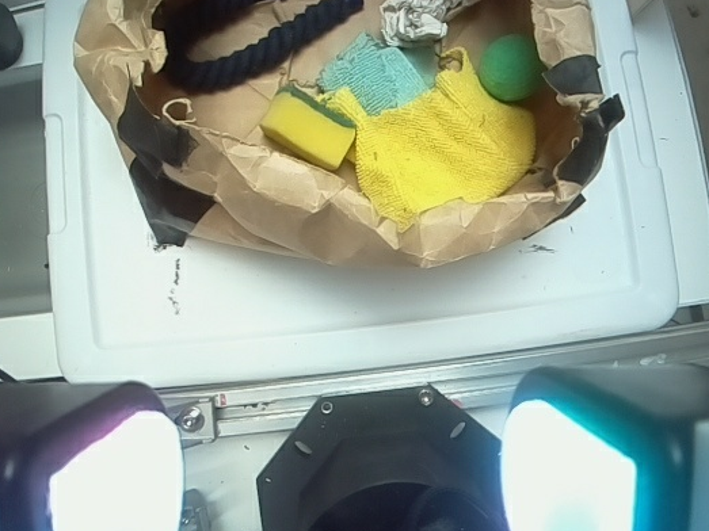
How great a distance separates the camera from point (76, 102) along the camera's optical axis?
0.942 feet

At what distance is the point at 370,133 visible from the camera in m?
0.272

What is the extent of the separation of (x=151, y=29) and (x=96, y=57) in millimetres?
34

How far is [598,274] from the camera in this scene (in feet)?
0.980

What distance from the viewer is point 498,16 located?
0.938 feet

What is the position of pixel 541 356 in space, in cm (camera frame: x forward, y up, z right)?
(29.9, -6.0, 12.3)

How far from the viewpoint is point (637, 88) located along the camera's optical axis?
0.297 m

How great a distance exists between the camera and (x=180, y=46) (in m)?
0.292

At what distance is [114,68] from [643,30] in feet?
1.109

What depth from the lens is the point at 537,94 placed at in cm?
27.0

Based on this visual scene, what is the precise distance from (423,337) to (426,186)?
0.096m

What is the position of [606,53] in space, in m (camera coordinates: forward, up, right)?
(0.297, 0.144, 0.173)

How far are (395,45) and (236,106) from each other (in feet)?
0.369

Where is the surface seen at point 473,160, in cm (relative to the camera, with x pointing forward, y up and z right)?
(27.3, 6.4, 7.3)

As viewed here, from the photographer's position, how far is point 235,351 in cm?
28.5

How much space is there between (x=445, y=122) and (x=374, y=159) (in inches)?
1.89

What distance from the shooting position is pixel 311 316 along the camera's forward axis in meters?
0.288

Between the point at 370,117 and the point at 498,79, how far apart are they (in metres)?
0.081
